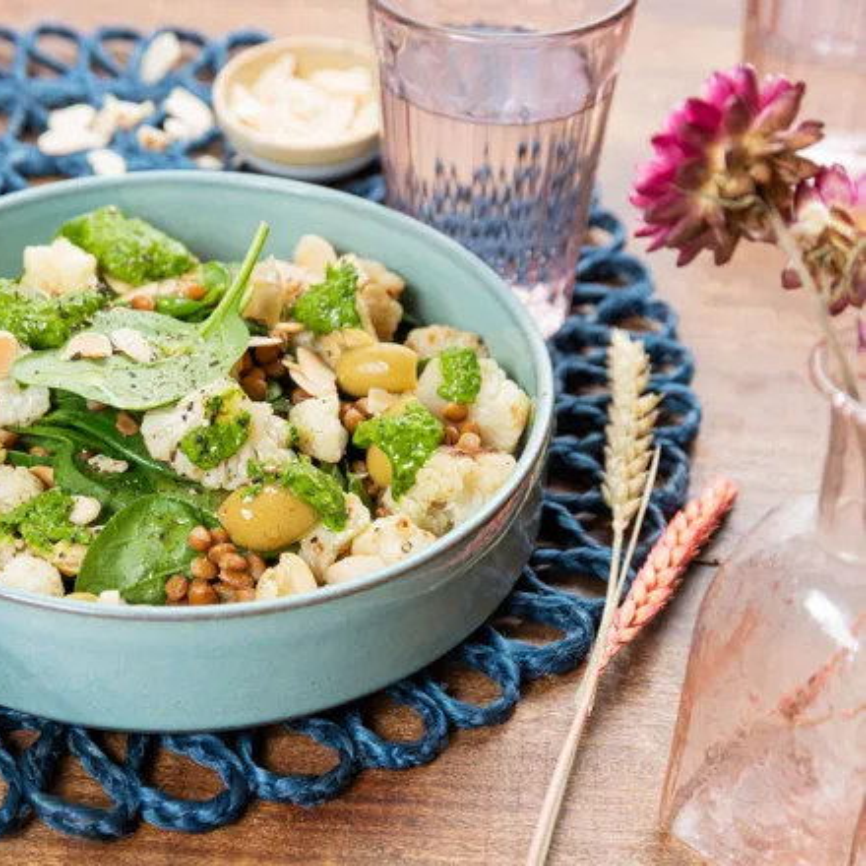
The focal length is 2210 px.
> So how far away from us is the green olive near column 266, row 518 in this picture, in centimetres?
Around 64.2 cm
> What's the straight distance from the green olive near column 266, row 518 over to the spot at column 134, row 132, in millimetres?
Around 302 mm
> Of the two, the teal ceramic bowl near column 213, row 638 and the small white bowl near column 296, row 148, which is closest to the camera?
The teal ceramic bowl
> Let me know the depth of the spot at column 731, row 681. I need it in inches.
Around 22.7 in
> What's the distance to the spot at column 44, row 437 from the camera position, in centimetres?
Around 70.0 cm
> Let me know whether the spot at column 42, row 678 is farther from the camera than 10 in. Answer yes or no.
Yes
